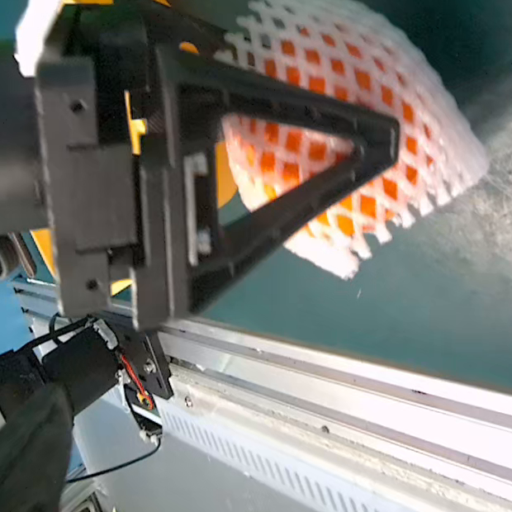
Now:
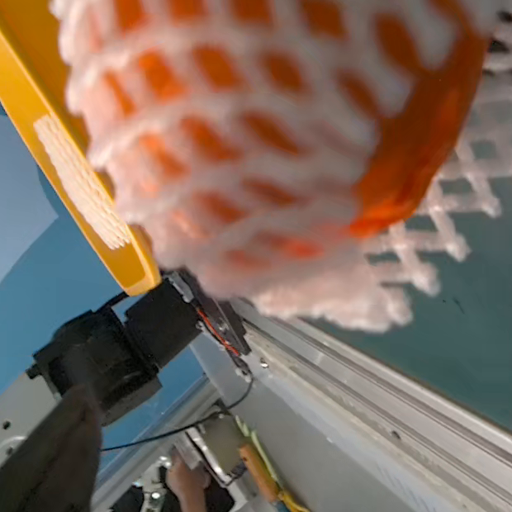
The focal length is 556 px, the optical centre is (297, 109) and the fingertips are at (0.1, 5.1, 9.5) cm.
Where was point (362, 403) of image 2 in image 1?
[293, 406]
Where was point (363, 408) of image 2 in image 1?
[293, 412]
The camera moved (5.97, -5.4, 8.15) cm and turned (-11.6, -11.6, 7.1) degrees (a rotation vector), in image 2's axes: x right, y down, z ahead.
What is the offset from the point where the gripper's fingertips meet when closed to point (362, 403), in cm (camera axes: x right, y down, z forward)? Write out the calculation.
Match in image 1: (293, 406)
Lens distortion: small
Without the rotation = (293, 406) rotated by (11.6, 11.6, -7.1) degrees = (431, 271)
Parallax in y = 271 − 403 = -132 px
Pixels from centre = 271 − 109 = 162 px
Depth = (focal length × move down − pixels from centre × move ahead) ÷ parallax = (556 × (-5.4) − 162 × 8.15) ÷ (-132) = (-3002.4 − 1320.3) ÷ (-132) = -4322.7 ÷ (-132) = 32.7 cm
Right of the camera ≈ 3.9 cm
Down from the camera ≈ 16.1 cm
From the fingertips = (right, down, depth) − fingertips = (3.9, 16.1, 32.7) − (0.1, 5.1, 9.5) = (3.8, 11.0, 23.2) cm
If I closed now, would that point be between the fingertips? no
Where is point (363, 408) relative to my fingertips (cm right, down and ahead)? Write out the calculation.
Match in image 1: (293, 412)
Lens distortion: small
Without the rotation = (293, 412) rotated by (11.6, 11.6, -7.1) degrees = (432, 276)
Parallax in y = 276 − 408 = -132 px
Pixels from centre = 276 − 109 = 167 px
Depth = (focal length × move down − pixels from centre × move ahead) ÷ parallax = (556 × (-5.4) − 167 × 8.15) ÷ (-132) = (-3002.4 − 1361.05) ÷ (-132) = -4363.45 ÷ (-132) = 33.1 cm
Right of the camera ≈ 3.9 cm
Down from the camera ≈ 16.7 cm
From the fingertips = (right, down, depth) − fingertips = (3.9, 16.7, 33.1) − (0.1, 5.1, 9.5) = (3.8, 11.6, 23.6) cm
If I closed now, would that point be between the fingertips? no
